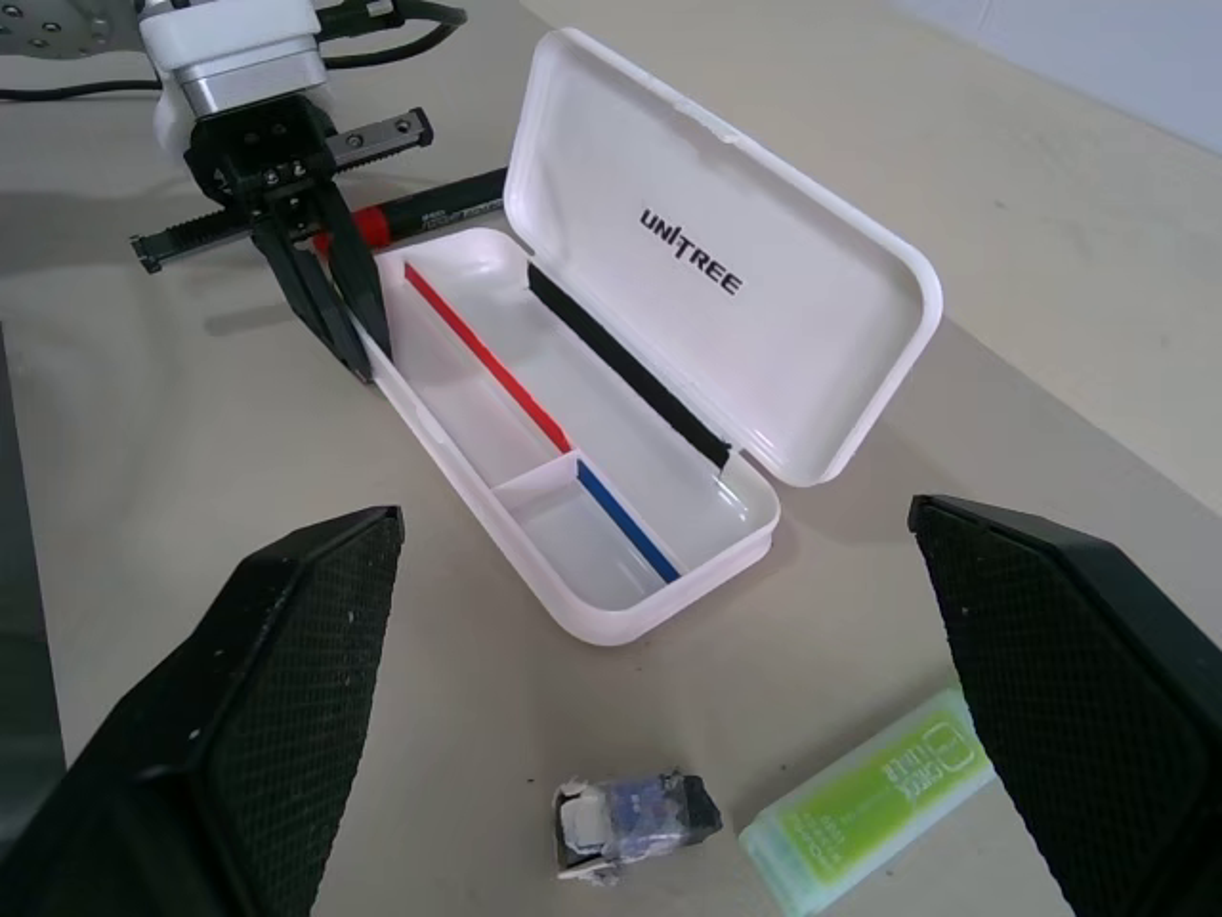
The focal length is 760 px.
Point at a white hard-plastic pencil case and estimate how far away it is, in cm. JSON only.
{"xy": [701, 310], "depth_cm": 26.2}
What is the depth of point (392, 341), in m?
0.306
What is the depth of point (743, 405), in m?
0.257
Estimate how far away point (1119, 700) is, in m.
0.063
